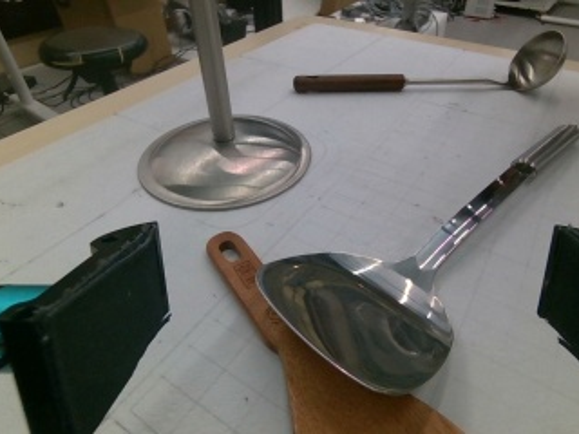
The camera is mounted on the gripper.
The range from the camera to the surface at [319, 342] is 17.1 centimetres.
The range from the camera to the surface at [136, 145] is 36.9 centimetres.
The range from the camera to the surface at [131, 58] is 122.2 centimetres.
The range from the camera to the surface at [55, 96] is 194.4 centimetres.
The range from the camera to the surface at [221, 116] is 32.0 centimetres.
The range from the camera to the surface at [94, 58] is 116.4 centimetres.
